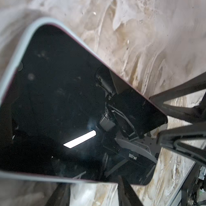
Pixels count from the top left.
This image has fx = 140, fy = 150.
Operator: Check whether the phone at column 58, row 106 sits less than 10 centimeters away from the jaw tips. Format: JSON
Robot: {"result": true}
